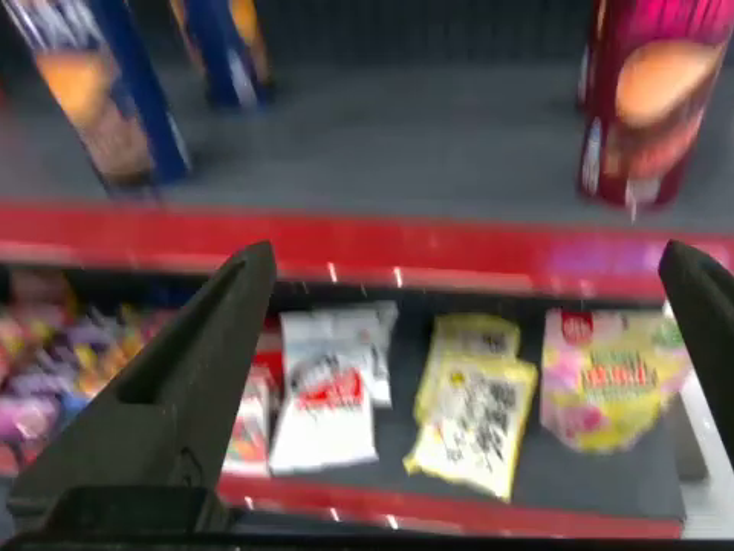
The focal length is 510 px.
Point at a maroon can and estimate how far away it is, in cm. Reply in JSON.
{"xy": [658, 45], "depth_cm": 25.0}
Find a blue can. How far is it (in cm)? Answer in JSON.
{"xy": [80, 32], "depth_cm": 27.9}
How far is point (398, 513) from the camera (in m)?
0.63
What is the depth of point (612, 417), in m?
0.61
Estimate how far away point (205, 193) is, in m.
0.36
